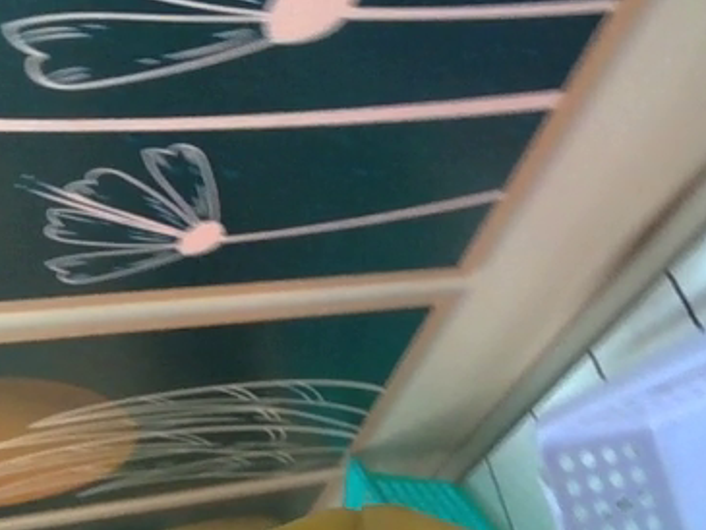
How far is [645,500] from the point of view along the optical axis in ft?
1.525

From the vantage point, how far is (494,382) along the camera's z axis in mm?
660

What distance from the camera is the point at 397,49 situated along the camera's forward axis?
320mm

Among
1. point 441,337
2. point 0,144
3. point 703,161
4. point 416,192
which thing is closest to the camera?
point 0,144

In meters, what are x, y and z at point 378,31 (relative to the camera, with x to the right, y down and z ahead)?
(0.010, -0.094, 0.309)

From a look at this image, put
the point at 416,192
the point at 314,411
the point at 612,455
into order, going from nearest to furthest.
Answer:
the point at 416,192 → the point at 612,455 → the point at 314,411

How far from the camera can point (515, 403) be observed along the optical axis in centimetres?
64.4

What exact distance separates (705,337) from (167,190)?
0.251 meters

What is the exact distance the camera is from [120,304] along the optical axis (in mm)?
429

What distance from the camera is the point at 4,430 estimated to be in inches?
20.62

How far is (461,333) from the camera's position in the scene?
56.3 centimetres

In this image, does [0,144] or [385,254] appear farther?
[385,254]

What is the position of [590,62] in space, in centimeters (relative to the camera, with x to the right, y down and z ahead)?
(10.9, -9.3, 35.1)

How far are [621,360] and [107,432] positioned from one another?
0.370 metres

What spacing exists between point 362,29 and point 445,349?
323 mm

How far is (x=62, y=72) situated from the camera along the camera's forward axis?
0.289 meters

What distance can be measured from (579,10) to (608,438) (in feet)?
0.882

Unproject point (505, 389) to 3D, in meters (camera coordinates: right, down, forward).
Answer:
(0.135, 0.110, 0.678)

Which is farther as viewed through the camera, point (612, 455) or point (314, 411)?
point (314, 411)

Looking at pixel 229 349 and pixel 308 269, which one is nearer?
pixel 308 269

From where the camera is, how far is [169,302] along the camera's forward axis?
439 mm

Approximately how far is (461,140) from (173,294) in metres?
0.183

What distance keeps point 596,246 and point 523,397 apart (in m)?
0.186
